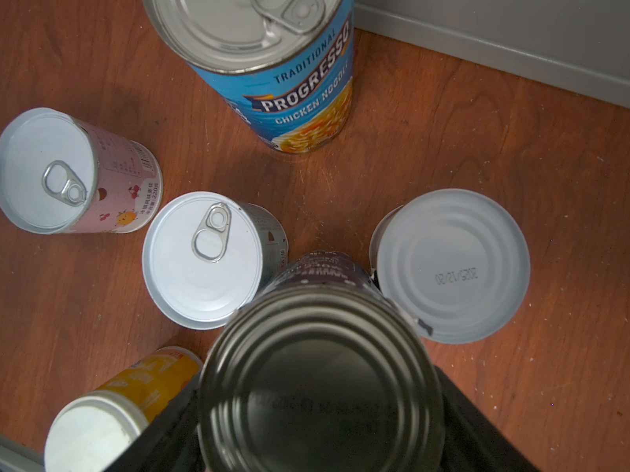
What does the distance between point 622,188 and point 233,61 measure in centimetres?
25.8

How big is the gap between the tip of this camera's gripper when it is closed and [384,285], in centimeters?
6.4

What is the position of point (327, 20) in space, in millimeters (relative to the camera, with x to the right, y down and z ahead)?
(5, -75, 97)

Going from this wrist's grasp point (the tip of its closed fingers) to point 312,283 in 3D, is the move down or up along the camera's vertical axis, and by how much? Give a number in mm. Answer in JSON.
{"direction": "up", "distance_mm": 35}

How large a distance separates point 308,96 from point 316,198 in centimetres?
8.8

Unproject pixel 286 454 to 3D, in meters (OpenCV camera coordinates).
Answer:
(-0.008, 0.059, 0.077)

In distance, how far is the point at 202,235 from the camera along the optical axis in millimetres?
158

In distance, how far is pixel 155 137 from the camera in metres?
0.226

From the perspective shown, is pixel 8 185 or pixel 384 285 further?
pixel 8 185

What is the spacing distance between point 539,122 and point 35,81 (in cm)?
42.3

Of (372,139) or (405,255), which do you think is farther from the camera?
(372,139)

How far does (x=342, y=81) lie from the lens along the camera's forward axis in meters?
0.146

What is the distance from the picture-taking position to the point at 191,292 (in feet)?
0.520

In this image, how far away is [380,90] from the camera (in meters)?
0.200

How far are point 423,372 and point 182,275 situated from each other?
139 mm

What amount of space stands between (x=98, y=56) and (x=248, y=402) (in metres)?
0.301

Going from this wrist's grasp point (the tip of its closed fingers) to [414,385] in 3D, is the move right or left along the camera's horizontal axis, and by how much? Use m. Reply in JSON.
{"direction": "right", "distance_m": 0.028}

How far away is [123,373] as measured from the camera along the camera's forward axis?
0.607ft

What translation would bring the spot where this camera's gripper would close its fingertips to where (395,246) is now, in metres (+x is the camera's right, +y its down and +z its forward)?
(0.043, -0.044, 0.045)

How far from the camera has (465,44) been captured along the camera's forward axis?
178 millimetres

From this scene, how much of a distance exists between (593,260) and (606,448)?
0.122 m

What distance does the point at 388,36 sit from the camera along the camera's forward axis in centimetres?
19.7

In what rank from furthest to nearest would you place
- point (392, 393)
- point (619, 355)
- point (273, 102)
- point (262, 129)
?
point (619, 355), point (262, 129), point (273, 102), point (392, 393)

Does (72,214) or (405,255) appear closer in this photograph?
(405,255)

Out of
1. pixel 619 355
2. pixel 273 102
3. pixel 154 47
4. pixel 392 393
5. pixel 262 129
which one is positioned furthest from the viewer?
pixel 154 47

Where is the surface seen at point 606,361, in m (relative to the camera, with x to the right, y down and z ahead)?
(0.202, 0.081, 0.184)

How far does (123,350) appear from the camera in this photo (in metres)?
0.234
